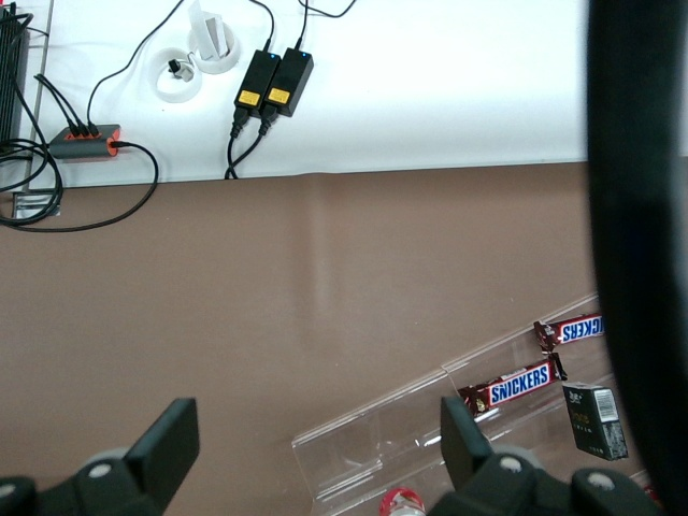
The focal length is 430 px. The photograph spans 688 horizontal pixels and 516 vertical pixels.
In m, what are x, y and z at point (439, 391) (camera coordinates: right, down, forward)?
(0.118, 0.183, 0.569)

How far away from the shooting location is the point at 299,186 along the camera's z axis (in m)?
0.664

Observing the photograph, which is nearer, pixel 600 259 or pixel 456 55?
pixel 600 259

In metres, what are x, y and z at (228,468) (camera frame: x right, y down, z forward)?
(-0.156, 0.273, 0.548)

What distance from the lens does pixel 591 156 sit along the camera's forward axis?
0.631 metres

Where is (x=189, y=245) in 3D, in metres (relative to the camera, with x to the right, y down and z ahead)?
(-0.236, -0.014, 0.627)

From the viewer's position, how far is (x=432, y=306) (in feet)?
1.968

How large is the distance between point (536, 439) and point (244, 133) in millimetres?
593

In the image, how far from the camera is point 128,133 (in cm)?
66.3

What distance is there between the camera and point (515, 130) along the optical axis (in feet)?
2.223

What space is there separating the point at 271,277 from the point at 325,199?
14.6 centimetres

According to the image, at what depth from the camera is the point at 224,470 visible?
0.547 meters

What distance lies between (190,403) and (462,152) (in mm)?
629

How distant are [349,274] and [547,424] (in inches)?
12.57

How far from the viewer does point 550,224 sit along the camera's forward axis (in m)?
0.638

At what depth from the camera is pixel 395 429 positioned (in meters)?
0.555

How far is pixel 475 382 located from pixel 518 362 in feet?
0.213

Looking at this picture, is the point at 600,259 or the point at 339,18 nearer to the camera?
the point at 600,259

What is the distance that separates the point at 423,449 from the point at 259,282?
31.2 centimetres

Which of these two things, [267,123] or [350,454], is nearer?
[350,454]

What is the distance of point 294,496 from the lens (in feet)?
1.771
